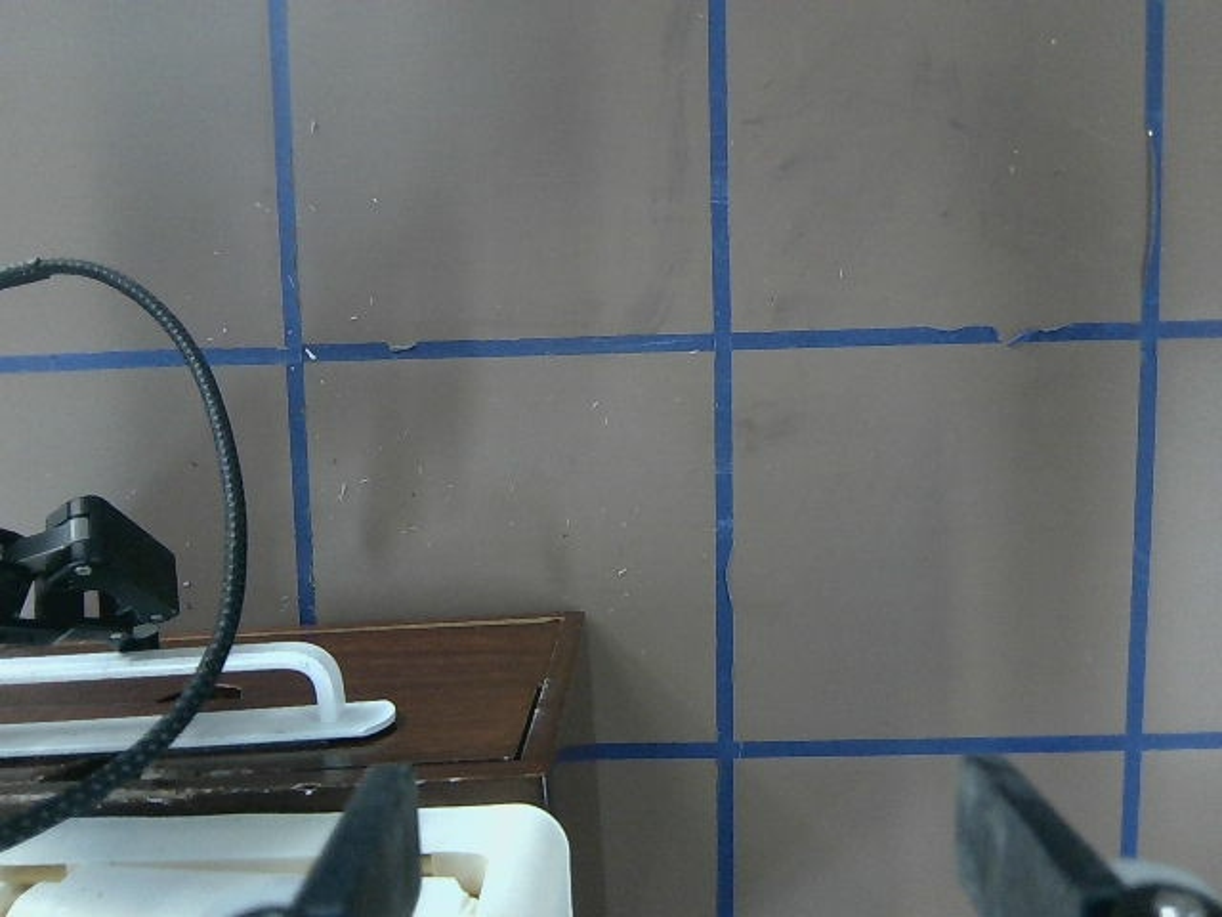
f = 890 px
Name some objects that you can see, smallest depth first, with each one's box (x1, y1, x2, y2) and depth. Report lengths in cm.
1. white plastic container: [0, 804, 573, 917], 29.3 cm
2. white plastic handle: [0, 642, 346, 722], 38.2 cm
3. brown wooden box: [0, 613, 582, 814], 39.1 cm

